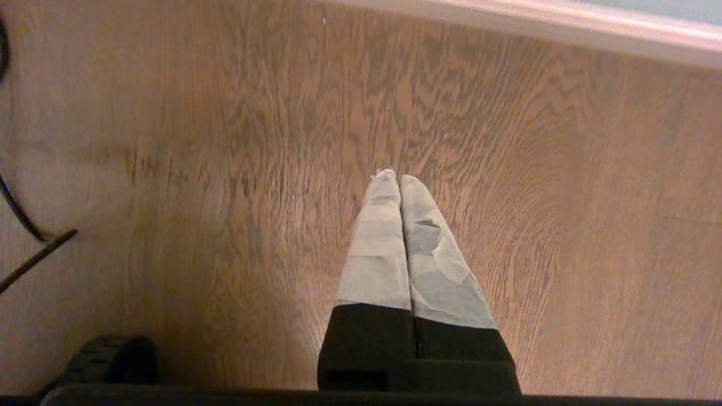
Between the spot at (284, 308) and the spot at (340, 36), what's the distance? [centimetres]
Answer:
42.6cm
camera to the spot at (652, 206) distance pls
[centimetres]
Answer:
57.3cm
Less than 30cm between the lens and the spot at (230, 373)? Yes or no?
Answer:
No
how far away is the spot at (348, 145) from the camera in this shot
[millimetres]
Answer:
548mm
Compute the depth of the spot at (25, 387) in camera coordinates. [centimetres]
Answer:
58.8cm
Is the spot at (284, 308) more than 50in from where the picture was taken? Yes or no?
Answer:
No
